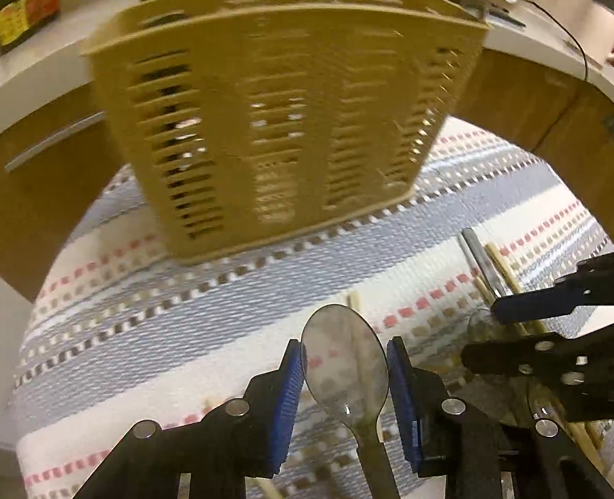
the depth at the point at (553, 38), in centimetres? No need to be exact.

~51 centimeters

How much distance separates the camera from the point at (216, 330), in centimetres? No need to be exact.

~17 centimeters

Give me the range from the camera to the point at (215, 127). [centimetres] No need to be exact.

~12 centimeters

